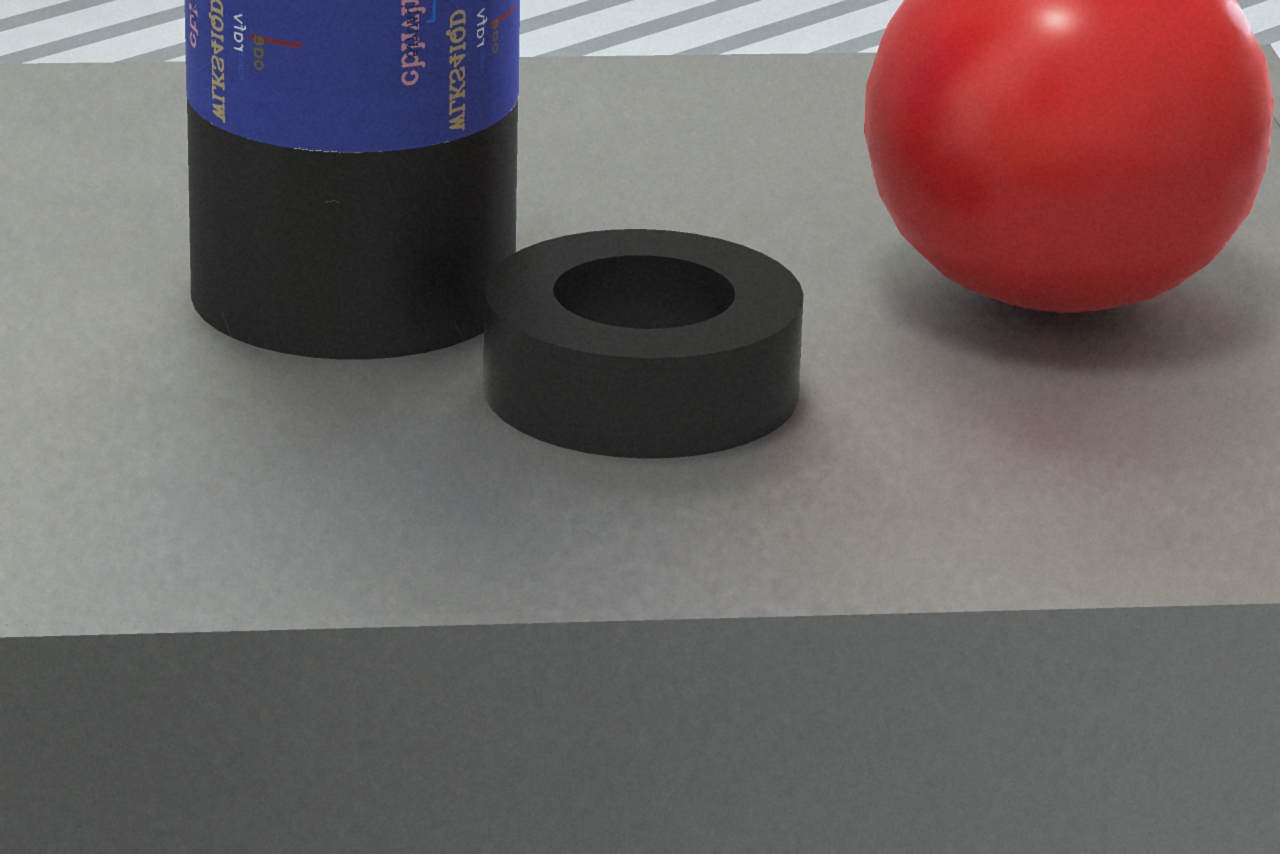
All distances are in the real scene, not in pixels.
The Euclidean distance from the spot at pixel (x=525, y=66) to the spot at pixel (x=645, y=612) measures 24.4 centimetres.
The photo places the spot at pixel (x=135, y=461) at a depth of 75.3 centimetres.
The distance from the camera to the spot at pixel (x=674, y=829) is 72.3 centimetres.
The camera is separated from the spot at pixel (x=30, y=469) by 74.9 centimetres.
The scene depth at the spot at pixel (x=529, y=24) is 247.8 centimetres.
